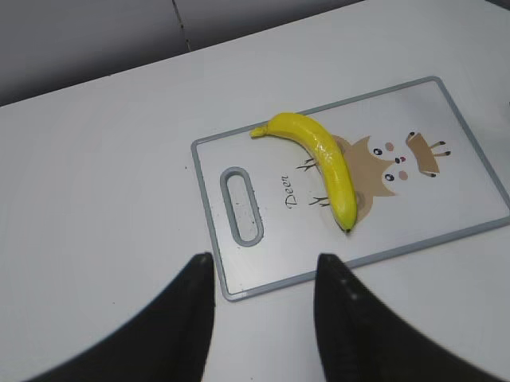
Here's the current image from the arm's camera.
In this wrist-cam shot, is the board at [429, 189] on the left or the right side of the fingers?
A: left
B: right
B
In this wrist-cam shot, is the banana on the left or the right side of the fingers?
A: right
B: left
A
What depth would a depth sensor at the camera report for the board?
A: 0.26 metres
B: 0.48 metres
C: 0.14 metres
D: 0.90 metres
B
How far does the banana lie from the point of view of this shot?
A: 2.01 metres
B: 1.00 metres
C: 0.50 metres
D: 4.01 metres
C
